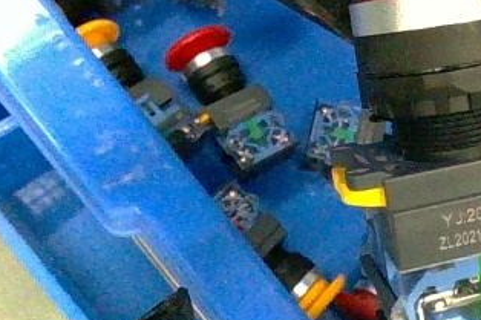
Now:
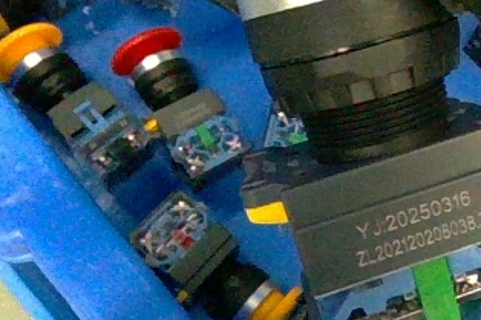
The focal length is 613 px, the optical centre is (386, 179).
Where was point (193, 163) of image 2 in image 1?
[243, 155]
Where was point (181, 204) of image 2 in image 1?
[232, 194]
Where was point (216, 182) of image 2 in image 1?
[263, 175]
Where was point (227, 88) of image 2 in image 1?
[271, 84]
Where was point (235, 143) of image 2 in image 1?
[282, 136]
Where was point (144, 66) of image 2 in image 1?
[197, 63]
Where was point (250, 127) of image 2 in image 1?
[295, 122]
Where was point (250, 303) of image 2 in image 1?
[300, 287]
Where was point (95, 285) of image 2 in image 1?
[203, 256]
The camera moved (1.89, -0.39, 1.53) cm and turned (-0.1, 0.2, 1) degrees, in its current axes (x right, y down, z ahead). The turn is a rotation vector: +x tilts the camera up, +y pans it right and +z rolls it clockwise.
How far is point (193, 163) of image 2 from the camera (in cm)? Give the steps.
Same point in image 1: (243, 155)
Lens distortion: small
With the camera's turn undone = (243, 155) rotated by (0.1, -0.2, -1) degrees = (240, 156)
Disparity in x = 240 - 193 = 47 px
Pixels from centre = 240 - 386 = -146 px
Depth = (focal length × move right - pixels from centre × move ahead) / disparity = (613 × 1.89 - (-146) × 1.53) / 47 = (1158.57 - (-223.38)) / 47 = 1381.95 / 47 = 29.4 cm
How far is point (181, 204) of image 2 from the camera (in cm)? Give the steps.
Same point in image 1: (232, 194)
Lens distortion: small
With the camera's turn undone = (232, 194) rotated by (0.1, -0.2, -1) degrees = (230, 196)
Disparity in x = 230 - 181 = 49 px
Pixels from centre = 230 - 386 = -156 px
Depth = (focal length × move right - pixels from centre × move ahead) / disparity = (613 × 1.89 - (-156) × 1.53) / 49 = (1158.57 - (-238.68)) / 49 = 1397.25 / 49 = 28.5 cm
